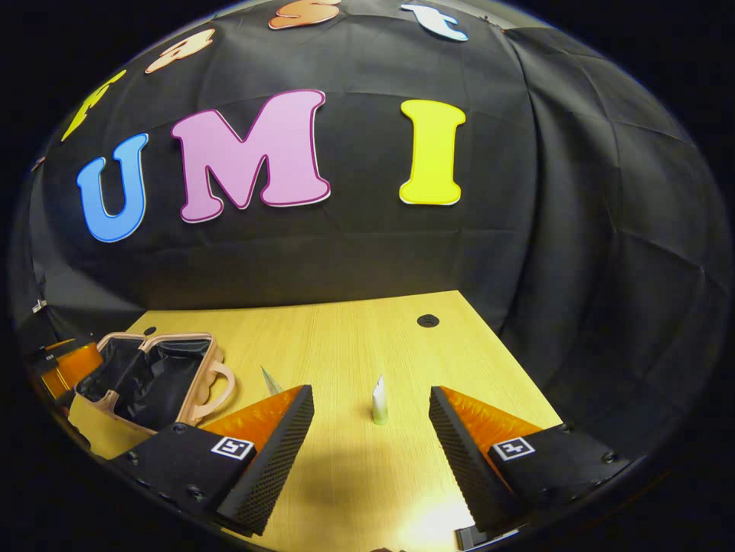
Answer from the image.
Relative to the camera, the spot at 327,341 sits at a depth of 54.7 cm.
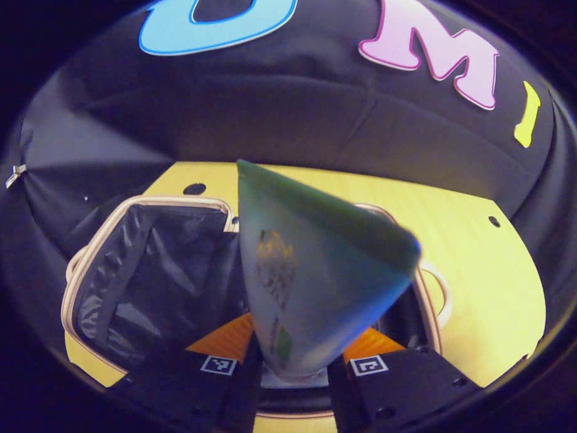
Relative to the camera, the open suitcase at pixel 145,283 sits at a depth of 19.7 cm.
